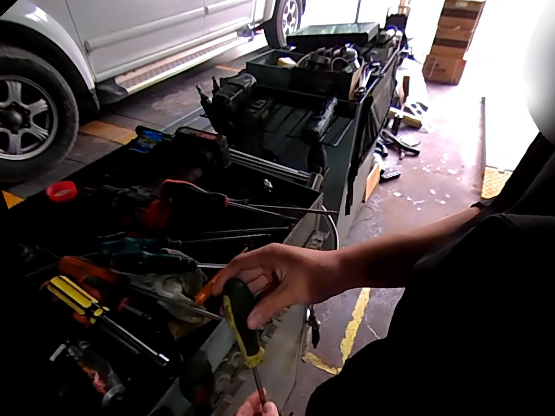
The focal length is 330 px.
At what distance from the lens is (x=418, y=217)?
2.164 metres

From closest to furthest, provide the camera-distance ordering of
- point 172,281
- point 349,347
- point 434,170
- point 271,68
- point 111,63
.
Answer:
point 172,281, point 271,68, point 349,347, point 111,63, point 434,170

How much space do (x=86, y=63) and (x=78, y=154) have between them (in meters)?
0.590

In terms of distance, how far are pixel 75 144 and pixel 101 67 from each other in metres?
0.577

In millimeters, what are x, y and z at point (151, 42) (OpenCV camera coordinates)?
(-967, -1269, 2523)

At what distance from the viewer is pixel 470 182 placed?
241.9 cm

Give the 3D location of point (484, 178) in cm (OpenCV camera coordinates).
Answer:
(151.2, -21.8, 240.9)

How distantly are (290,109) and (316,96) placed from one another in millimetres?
95

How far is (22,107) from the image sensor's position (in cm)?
183.8

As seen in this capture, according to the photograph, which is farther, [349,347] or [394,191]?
[394,191]

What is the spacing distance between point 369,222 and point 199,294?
69.50 inches

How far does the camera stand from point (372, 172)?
2121 mm

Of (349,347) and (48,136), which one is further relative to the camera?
(48,136)

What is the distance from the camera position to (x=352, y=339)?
1446mm

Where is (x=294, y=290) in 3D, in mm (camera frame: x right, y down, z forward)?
(18, 87, 351)

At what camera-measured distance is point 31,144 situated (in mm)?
1936

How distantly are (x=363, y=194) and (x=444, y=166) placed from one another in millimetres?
983

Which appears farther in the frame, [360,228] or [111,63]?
[111,63]

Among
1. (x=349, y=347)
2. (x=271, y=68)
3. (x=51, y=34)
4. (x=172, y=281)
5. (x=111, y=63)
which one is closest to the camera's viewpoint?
(x=172, y=281)

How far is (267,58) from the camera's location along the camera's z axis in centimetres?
116.1

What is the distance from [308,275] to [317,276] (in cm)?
1.1

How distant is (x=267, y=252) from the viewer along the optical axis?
0.365 metres

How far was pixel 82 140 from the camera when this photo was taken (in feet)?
7.358
